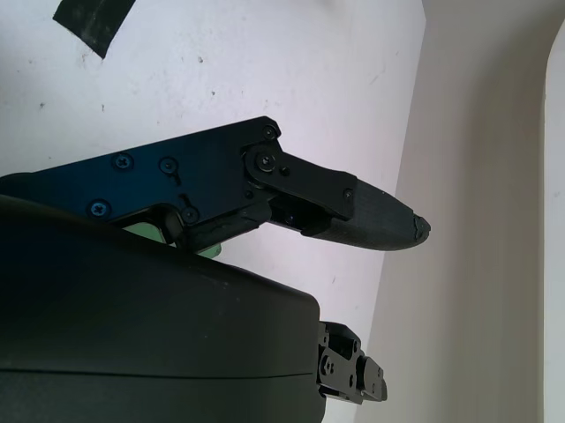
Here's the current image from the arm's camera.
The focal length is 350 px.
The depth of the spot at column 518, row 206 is 25.5 inches.
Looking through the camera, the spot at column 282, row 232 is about 14.8 inches away.
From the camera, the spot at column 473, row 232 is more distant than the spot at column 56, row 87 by 18.9 inches.
